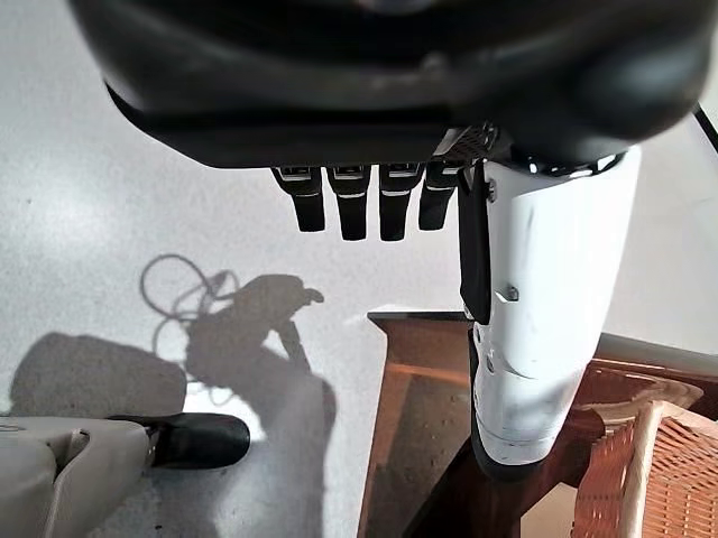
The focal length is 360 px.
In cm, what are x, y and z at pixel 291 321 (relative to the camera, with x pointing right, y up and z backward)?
(-11.9, -8.6, -55.0)

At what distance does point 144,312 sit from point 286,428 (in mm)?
248

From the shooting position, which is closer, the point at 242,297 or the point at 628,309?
the point at 242,297

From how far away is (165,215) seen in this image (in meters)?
0.529

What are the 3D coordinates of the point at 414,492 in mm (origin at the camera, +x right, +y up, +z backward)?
(67, -339, -539)

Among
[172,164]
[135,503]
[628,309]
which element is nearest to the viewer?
[135,503]

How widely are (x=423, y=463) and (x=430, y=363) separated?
0.150m

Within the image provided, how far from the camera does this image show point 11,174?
0.473 m

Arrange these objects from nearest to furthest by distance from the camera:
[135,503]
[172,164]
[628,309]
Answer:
[135,503]
[172,164]
[628,309]

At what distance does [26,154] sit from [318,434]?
0.554 meters

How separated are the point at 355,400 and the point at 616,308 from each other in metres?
0.662

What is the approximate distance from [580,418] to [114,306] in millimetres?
649

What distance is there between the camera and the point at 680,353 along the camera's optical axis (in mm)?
340

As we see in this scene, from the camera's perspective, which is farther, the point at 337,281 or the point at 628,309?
the point at 628,309

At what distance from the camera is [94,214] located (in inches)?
19.49

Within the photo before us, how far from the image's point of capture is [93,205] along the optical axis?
49.8 cm

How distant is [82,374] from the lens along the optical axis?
43.7cm

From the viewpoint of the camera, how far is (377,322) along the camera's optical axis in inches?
23.55

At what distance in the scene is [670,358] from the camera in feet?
1.086

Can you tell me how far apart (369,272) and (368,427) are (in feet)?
0.800

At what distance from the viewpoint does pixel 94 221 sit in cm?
49.3

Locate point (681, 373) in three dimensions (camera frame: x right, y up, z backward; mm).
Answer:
(288, -100, -333)
